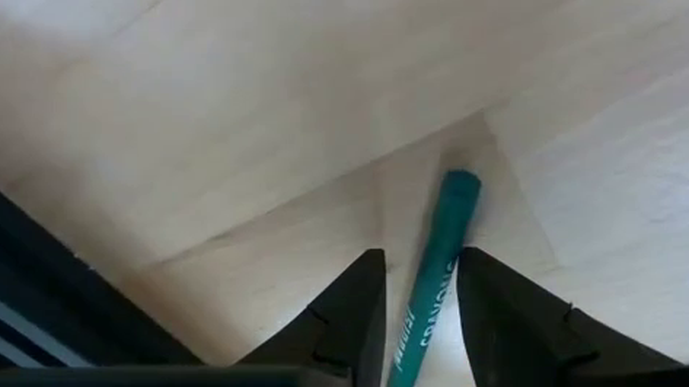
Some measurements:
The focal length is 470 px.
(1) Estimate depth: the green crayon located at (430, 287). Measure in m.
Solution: 0.115m.
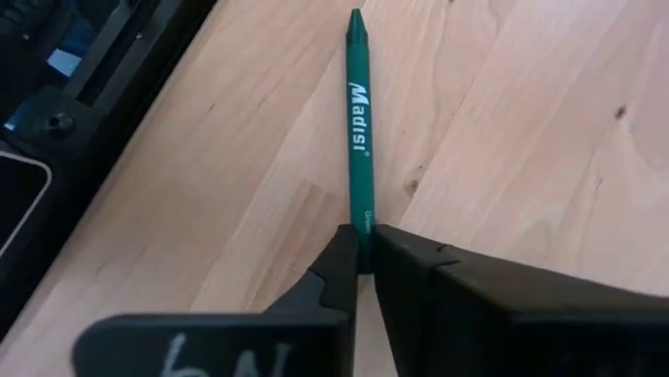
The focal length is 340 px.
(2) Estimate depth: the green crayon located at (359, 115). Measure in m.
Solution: 0.099m.
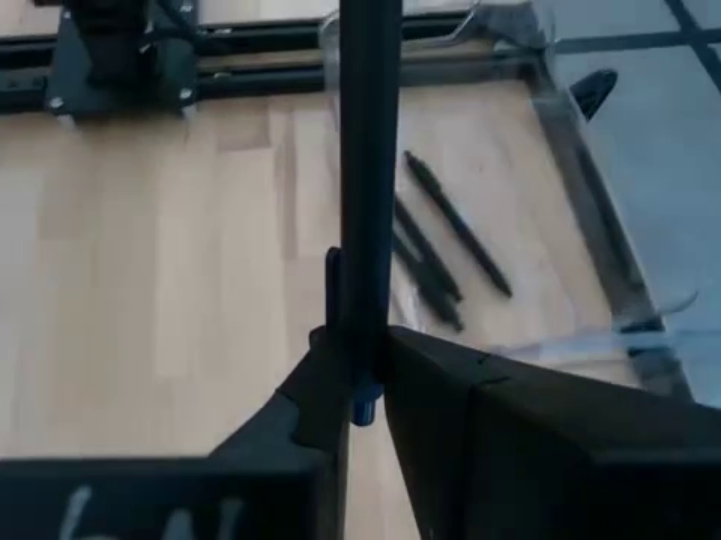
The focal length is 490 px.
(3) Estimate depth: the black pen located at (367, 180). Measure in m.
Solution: 0.088m.
